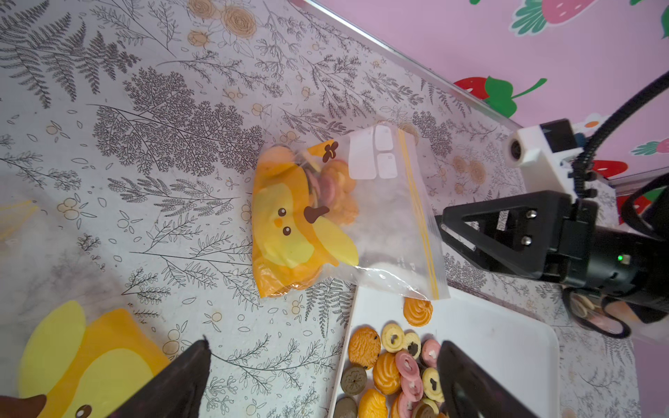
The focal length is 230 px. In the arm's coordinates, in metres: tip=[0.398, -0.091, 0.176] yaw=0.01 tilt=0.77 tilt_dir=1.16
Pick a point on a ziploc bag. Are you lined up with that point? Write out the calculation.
Ziploc bag: pixel (342, 218)
Going straight down, the gripper lands at: (269, 302)
Offset right in the image ≈ 0.054 m
Offset up in the image ≈ 0.074 m
Image right, in the arm's axes = (cos(yaw), sin(yaw)) = (cos(0.01), sin(0.01)) = (1.000, 0.010)
Image up, in the arm's axes = (-sin(yaw), cos(yaw)) = (-0.010, 1.000)
Move = offset right × image right + offset up × image up = 0.054 × (1.000, 0.010) + 0.074 × (-0.010, 1.000) = (0.053, 0.075) m
Target = tip + move = (0.398, -0.091) + (0.053, 0.075) = (0.451, -0.016) m
Length of the move = √(0.053² + 0.075²) = 0.092 m
Lined up (within 0.02 m)? 0.092 ≥ 0.02, so no
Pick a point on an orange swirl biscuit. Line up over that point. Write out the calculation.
Orange swirl biscuit: pixel (416, 308)
Going straight down, the gripper lands at: (269, 302)
Offset right in the image ≈ 0.179 m
Offset up in the image ≈ -0.013 m
Image right, in the arm's axes = (cos(yaw), sin(yaw)) = (cos(0.01), sin(0.01)) = (1.000, 0.010)
Image up, in the arm's axes = (-sin(yaw), cos(yaw)) = (-0.010, 1.000)
Move = offset right × image right + offset up × image up = 0.179 × (1.000, 0.010) + (-0.013) × (-0.010, 1.000) = (0.179, -0.011) m
Target = tip + move = (0.398, -0.091) + (0.179, -0.011) = (0.577, -0.102) m
Length of the move = √(0.179² + (-0.011)²) = 0.179 m
Lined up already (within 0.02 m)? 0.179 ≥ 0.02, so no
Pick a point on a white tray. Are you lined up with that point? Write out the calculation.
White tray: pixel (507, 341)
Going straight down, the gripper lands at: (269, 302)
Offset right in the image ≈ 0.353 m
Offset up in the image ≈ -0.067 m
Image right, in the arm's axes = (cos(yaw), sin(yaw)) = (cos(0.01), sin(0.01)) = (1.000, 0.010)
Image up, in the arm's axes = (-sin(yaw), cos(yaw)) = (-0.010, 1.000)
Move = offset right × image right + offset up × image up = 0.353 × (1.000, 0.010) + (-0.067) × (-0.010, 1.000) = (0.354, -0.063) m
Target = tip + move = (0.398, -0.091) + (0.354, -0.063) = (0.752, -0.154) m
Length of the move = √(0.354² + (-0.063)²) = 0.360 m
Lined up (within 0.02 m)? 0.360 ≥ 0.02, so no
